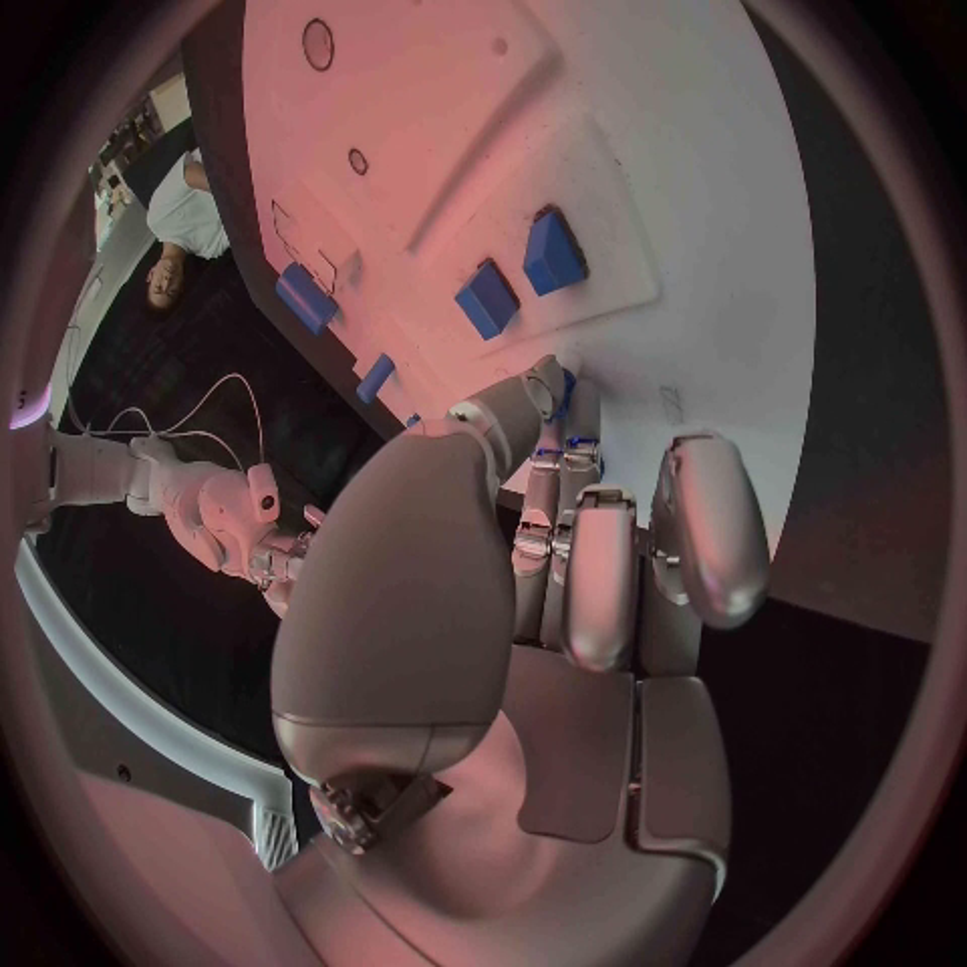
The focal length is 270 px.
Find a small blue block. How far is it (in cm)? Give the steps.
Pixel: (488, 301)
Edges: (472, 279), (505, 324)
Size in pixels = √((505 - 472)² + (324 - 279)²) = 56 px
Physical size ≈ 2.0 cm
Depth = focal length × physical size / size in pixels = 270 × 2.0 / 56 = 9.6 cm
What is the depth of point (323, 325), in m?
0.217
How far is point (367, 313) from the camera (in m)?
0.203
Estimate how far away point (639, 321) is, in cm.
8.7
